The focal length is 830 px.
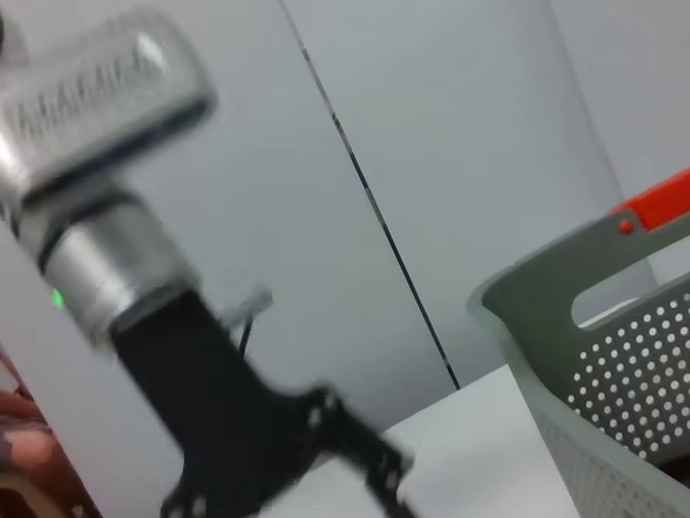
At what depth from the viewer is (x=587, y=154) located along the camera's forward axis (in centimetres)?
84.4

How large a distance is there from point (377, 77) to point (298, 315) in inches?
9.76

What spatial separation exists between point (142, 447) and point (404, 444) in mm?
268

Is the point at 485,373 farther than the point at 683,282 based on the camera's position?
Yes

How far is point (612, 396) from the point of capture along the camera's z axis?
1.776 feet

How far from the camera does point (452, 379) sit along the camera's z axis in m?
0.883

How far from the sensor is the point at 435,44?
2.621 ft

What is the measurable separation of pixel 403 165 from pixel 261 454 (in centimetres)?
46.8

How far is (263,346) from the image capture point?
2.764 feet

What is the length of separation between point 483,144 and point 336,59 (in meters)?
0.169

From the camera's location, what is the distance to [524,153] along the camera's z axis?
0.836 meters

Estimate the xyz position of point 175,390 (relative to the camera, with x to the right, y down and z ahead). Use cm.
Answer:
(-8.2, 6.4, 40.6)

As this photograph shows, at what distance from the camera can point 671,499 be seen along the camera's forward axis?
1.030ft

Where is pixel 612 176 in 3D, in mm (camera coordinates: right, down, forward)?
(272, -84, 850)

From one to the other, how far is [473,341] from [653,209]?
0.366m

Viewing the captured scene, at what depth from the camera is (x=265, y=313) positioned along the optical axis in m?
0.836

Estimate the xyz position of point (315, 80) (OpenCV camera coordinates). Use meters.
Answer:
(-0.028, -0.170, 0.791)

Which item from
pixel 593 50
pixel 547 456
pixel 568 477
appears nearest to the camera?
pixel 568 477

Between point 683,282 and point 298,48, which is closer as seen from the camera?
point 683,282

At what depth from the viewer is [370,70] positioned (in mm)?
796

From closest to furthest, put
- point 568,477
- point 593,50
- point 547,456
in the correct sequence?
1. point 568,477
2. point 547,456
3. point 593,50

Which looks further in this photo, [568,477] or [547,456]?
[547,456]

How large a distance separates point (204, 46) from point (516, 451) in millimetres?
453
